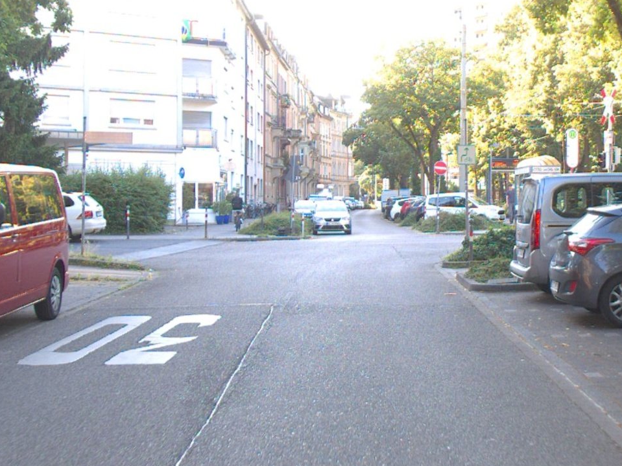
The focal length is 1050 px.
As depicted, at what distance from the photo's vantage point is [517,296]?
15.9 m

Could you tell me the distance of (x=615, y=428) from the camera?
23.7 ft

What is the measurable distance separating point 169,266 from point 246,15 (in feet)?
185

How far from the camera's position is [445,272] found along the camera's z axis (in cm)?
2108

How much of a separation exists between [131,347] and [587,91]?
53739 mm

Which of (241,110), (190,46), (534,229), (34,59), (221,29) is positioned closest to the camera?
(534,229)

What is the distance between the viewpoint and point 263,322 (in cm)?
1321

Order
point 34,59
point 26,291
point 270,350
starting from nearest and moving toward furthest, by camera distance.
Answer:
point 270,350 → point 26,291 → point 34,59

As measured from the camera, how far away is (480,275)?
18280 mm

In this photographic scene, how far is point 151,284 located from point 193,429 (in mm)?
12037

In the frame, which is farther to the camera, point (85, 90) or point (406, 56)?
point (406, 56)

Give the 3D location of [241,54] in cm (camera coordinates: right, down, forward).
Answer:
(-504, -1240, 7673)

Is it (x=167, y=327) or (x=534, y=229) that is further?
(x=534, y=229)

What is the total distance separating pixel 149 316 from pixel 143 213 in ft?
92.8

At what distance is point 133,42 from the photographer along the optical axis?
56995 mm

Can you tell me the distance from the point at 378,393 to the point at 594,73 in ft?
179

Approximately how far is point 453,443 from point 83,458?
2.33 metres

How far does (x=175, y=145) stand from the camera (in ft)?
191

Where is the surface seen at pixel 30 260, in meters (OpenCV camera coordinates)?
(-3.34, 0.31, 12.77)

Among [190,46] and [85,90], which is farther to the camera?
[190,46]

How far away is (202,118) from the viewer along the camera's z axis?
63.5 metres

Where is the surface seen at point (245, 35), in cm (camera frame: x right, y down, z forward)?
(-495, -1423, 7956)

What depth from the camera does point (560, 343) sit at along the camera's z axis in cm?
1115
